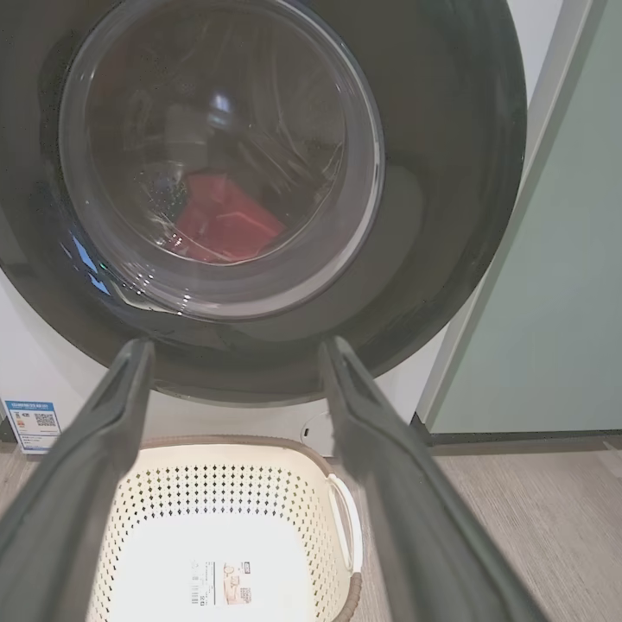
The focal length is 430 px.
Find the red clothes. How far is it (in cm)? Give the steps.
Position in the image: (225, 219)
Endpoints: (188, 199), (256, 256)
Apparent size = √((256 - 188)² + (256 - 199)²) = 89 px
Physical size ≈ 10.0 cm
Depth = focal length × physical size / apparent size = 430 × 10.0 / 89 = 48.3 cm
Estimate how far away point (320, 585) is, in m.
0.497
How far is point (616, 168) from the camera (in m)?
0.431
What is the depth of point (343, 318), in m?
0.462
